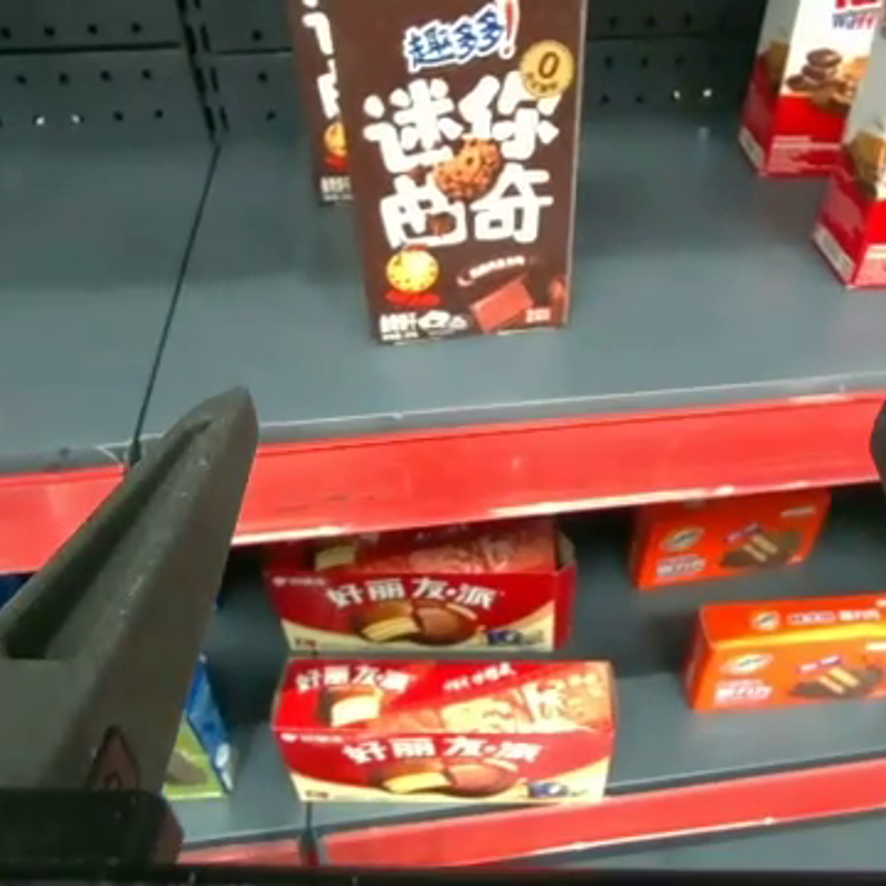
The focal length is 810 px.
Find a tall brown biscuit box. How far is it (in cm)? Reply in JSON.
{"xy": [458, 70], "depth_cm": 28.8}
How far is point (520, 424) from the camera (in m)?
0.340
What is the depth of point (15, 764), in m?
0.065
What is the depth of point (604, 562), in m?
0.781
